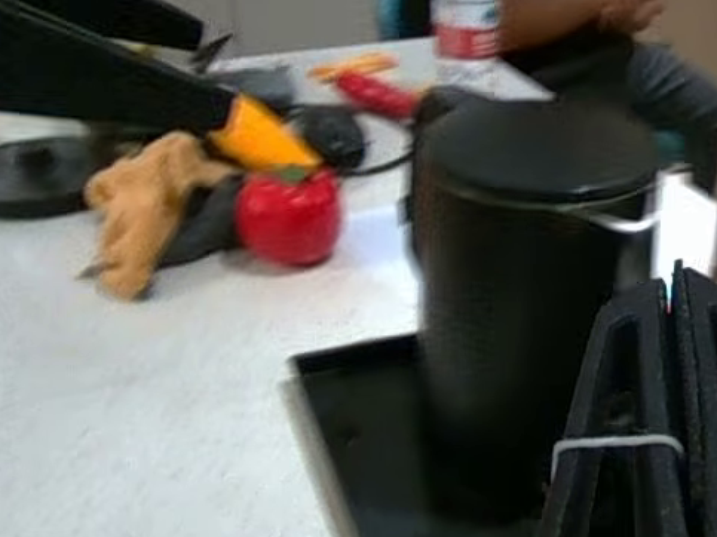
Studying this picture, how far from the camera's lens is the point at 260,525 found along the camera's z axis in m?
0.531

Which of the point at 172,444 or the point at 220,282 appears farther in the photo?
the point at 220,282

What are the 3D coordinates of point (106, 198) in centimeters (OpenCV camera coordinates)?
(-19.4, -5.5, 85.1)

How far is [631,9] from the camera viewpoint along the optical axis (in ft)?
4.443

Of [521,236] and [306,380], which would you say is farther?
[306,380]

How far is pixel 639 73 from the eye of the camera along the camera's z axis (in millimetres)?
1463

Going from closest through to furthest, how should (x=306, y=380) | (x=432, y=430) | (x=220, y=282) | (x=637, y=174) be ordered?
(x=637, y=174) → (x=432, y=430) → (x=306, y=380) → (x=220, y=282)

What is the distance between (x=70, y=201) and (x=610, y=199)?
1.901 ft

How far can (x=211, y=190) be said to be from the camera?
85.4 cm

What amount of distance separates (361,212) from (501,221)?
43.6 centimetres

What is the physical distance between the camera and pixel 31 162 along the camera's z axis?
3.043 feet

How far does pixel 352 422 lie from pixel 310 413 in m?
0.028

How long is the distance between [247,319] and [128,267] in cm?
10.0

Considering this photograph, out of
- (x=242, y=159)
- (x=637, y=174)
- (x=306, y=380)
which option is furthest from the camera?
(x=242, y=159)

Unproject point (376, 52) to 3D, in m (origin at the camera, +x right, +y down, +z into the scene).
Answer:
(0.031, -0.270, 1.251)

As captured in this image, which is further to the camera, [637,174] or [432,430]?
[432,430]

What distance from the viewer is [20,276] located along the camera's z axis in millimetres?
803

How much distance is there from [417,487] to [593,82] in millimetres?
1008

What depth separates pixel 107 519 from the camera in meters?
0.557

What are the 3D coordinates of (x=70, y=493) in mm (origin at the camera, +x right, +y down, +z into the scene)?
(-155, 127, 580)

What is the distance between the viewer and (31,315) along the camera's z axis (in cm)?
75.6

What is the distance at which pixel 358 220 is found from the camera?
846mm

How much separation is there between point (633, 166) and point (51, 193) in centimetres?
58.2
